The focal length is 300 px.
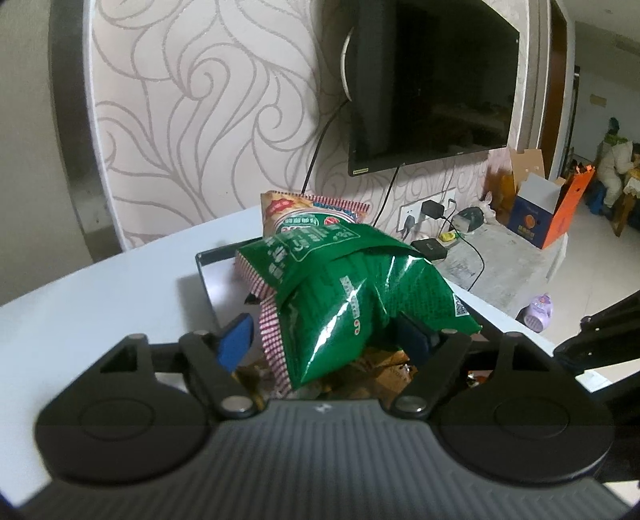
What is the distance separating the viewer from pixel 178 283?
0.287 meters

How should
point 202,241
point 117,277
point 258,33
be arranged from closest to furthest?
point 117,277, point 202,241, point 258,33

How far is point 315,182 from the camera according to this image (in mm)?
647

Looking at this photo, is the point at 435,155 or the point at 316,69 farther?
the point at 435,155

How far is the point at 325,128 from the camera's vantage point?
23.54 inches

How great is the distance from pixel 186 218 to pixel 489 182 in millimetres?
1329

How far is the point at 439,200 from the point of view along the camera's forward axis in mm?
1004

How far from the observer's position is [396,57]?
1.683ft

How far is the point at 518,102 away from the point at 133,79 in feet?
5.382

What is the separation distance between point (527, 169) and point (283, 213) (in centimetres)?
136.1

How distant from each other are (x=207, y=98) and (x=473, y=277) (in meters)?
0.892

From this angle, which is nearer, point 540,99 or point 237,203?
point 237,203

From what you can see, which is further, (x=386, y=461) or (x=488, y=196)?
(x=488, y=196)

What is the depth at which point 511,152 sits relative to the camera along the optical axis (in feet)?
3.497

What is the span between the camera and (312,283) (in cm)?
12.0

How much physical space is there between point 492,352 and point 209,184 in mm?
516

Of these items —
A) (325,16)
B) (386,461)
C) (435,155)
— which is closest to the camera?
(386,461)

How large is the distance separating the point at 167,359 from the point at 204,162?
0.463 m

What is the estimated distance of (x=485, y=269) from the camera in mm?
920

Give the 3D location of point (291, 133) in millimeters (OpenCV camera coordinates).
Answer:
(-66, -223, 555)

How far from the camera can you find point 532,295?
3.356ft

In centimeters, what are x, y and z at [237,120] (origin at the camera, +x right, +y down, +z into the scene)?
(-15.4, -22.2, 47.6)

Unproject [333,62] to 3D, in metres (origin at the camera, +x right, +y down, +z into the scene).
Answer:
(0.018, -0.379, 0.529)
